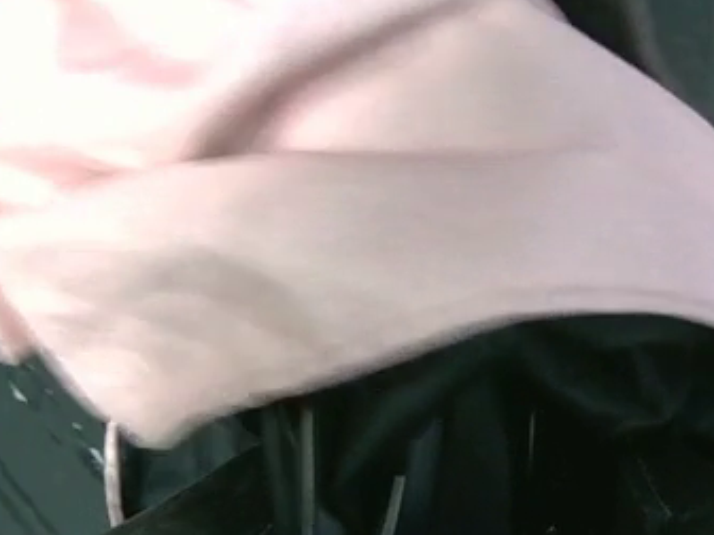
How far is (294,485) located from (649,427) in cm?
4.3

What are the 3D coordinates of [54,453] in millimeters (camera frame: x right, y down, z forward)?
(-109, 69, 356)

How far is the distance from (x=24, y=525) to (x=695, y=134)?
0.323 m

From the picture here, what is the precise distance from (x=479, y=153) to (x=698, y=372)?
4.5 centimetres

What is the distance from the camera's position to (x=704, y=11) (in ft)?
0.326

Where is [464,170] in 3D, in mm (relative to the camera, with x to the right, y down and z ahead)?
(9, -8, 79)

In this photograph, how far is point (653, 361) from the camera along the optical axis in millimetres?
102

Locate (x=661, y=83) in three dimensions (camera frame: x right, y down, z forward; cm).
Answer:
(3.2, -1.9, 9.2)

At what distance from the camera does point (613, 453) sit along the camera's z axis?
10.5cm

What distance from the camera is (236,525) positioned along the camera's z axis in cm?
8.7

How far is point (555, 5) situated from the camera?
0.081 m

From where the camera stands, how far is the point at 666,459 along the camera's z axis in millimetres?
100

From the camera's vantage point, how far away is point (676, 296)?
91mm

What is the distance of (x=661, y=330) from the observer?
3.87 inches

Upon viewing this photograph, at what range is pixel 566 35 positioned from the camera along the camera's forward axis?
82mm
